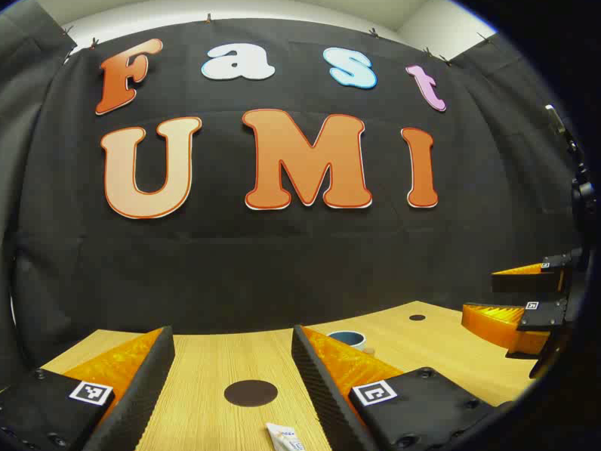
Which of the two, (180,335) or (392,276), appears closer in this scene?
(180,335)

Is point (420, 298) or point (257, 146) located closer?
point (257, 146)

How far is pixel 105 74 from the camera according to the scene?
496 millimetres

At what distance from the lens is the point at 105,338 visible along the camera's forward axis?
17.22 inches

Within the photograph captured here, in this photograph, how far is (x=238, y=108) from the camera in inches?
25.21

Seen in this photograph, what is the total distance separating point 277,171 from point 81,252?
0.662 m

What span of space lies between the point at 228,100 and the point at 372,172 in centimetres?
52.3

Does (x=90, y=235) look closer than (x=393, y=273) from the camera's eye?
Yes

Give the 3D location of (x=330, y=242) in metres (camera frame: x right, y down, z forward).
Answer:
(0.092, 0.058, 0.730)

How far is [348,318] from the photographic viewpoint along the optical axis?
2.421 ft

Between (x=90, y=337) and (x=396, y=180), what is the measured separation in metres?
1.127

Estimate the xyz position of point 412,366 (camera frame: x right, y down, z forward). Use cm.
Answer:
(26.6, 32.0, 38.9)

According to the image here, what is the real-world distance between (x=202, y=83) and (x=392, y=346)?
1007 mm

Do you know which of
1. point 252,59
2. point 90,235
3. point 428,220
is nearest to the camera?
point 90,235

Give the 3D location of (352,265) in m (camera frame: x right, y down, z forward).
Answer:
(0.173, 0.141, 0.755)

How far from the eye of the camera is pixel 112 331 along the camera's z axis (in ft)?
1.630

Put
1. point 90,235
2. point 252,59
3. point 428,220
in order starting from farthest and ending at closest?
point 428,220 → point 252,59 → point 90,235

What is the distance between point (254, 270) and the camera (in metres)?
0.665

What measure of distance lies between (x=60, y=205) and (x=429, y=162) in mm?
1318

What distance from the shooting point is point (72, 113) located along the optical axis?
1.509 feet

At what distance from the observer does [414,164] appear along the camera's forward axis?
0.821 m

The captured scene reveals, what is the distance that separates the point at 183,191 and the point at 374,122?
704mm

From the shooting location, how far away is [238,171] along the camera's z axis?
644mm
